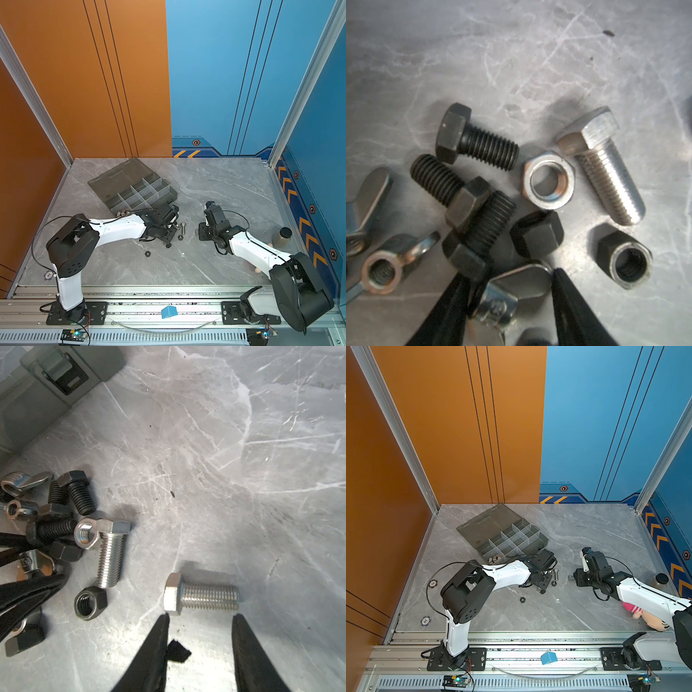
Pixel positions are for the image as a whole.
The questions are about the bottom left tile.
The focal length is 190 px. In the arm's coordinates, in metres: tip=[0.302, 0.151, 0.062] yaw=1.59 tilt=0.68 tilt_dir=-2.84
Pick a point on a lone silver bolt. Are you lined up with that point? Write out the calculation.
Lone silver bolt: pixel (201, 596)
Where the gripper would land if it went straight down: (210, 606)
Error right in the picture: about -0.006 m
Error up in the picture: about 0.005 m
Picture right, in the arm's axes = (cos(yaw), sin(yaw)) = (cos(1.59), sin(1.59)) = (-0.019, 1.000)
Picture up, in the arm's axes = (-sin(yaw), cos(yaw)) = (-1.000, -0.019)
Move = error right * picture right + error up * picture up = -0.006 * (-0.019, 1.000) + 0.005 * (-1.000, -0.019) = (-0.005, -0.006) m
New position = tip + move = (0.302, 0.151) + (-0.005, -0.006) = (0.297, 0.145) m
Distance to move = sqrt((-0.005)^2 + (-0.006)^2) = 0.008 m
Lined up (within 0.02 m)? 0.008 < 0.02, so yes
